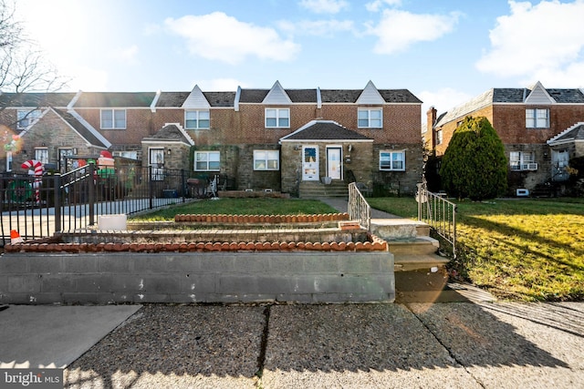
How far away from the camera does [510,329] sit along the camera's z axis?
3260mm

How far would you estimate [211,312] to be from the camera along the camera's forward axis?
3625 millimetres

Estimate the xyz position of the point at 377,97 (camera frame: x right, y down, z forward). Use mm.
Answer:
(6506, -7445, 21688)

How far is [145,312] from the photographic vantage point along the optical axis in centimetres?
364

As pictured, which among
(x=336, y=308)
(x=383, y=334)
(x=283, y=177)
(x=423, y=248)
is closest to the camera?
(x=383, y=334)

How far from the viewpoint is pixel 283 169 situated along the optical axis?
62.4 feet

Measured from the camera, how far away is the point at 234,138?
2156 centimetres

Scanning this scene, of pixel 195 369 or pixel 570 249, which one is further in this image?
pixel 570 249

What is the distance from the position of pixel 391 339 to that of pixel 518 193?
81.5 feet

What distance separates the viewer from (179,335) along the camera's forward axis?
3092 mm

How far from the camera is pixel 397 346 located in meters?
2.92

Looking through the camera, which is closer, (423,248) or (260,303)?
(260,303)

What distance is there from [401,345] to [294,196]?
15645 millimetres

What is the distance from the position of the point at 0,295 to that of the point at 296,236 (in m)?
4.24

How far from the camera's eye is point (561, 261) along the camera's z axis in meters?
5.22

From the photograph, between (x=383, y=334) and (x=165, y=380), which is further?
(x=383, y=334)

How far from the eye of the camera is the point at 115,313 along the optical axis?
3584 mm

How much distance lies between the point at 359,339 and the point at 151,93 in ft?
85.8

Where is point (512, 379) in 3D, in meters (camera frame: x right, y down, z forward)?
(1.88, 1.58, 2.43)

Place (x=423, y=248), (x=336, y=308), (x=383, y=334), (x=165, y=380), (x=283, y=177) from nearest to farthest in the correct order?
(x=165, y=380) < (x=383, y=334) < (x=336, y=308) < (x=423, y=248) < (x=283, y=177)

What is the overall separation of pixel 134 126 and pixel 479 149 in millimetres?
22999

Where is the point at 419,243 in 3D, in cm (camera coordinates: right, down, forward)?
(249, 96, 555)

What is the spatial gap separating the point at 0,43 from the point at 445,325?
25.3 metres
